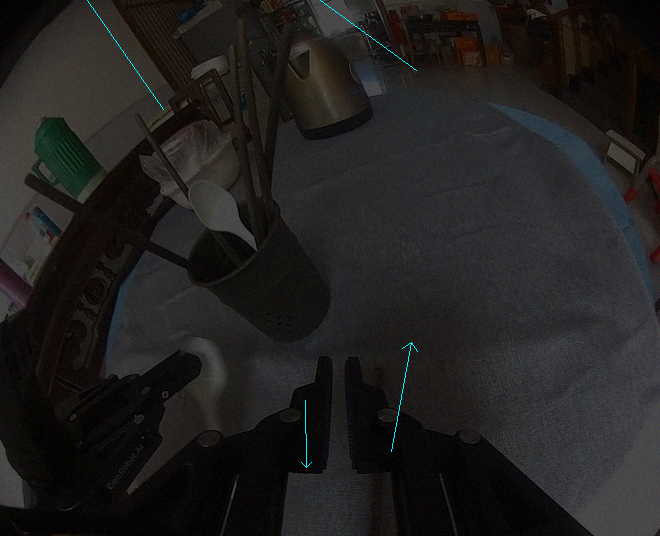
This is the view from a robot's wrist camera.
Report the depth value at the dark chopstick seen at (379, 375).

184 millimeters

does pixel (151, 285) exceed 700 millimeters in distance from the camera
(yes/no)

no

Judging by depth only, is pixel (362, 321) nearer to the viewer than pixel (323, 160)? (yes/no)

yes

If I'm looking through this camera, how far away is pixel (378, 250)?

259 millimeters

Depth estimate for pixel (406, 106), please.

469 millimeters

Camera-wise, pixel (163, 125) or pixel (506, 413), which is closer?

pixel (506, 413)

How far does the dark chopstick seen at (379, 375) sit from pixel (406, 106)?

530 millimeters

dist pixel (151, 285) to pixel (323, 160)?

381 millimeters

